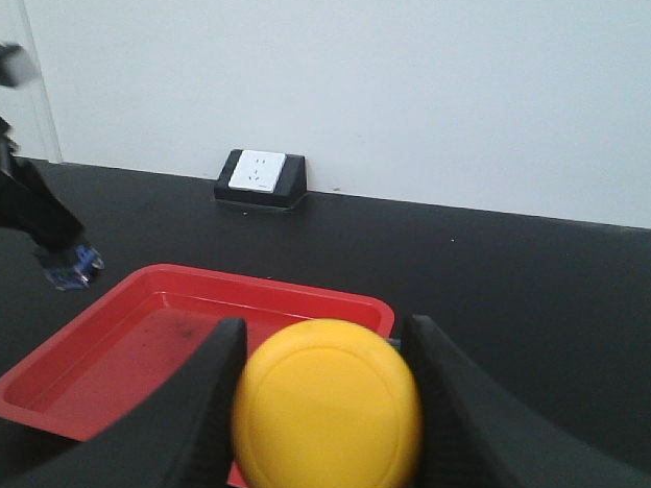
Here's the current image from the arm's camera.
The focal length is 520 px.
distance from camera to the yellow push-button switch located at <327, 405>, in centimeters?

Around 9.7 cm

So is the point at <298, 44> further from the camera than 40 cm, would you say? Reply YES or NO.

YES

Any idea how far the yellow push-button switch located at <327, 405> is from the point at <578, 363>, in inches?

Around 20.6 in

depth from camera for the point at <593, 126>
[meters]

Around 0.769 m

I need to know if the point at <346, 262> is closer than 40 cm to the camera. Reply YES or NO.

NO

